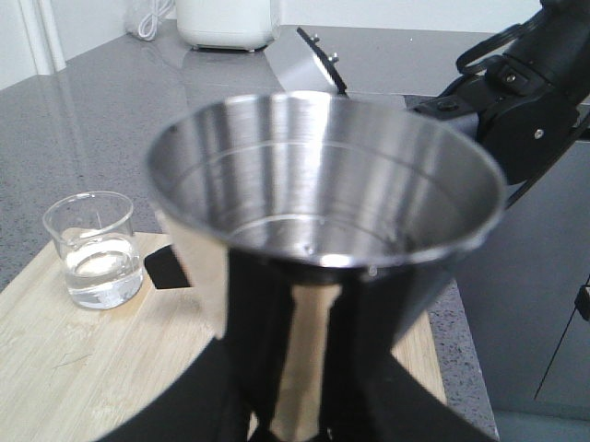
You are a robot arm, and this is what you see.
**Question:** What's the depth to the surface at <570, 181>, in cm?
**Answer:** The surface at <570, 181> sits about 78.6 centimetres away.

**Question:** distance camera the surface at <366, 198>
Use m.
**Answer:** The depth is 0.111 metres.

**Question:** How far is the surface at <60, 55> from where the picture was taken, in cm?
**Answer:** 81.3 centimetres, roughly.

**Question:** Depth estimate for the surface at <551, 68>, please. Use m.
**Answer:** Around 0.266 metres.

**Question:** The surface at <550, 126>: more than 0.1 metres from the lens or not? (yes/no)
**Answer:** yes

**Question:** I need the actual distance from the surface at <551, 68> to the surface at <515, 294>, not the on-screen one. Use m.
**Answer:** About 0.777 metres.

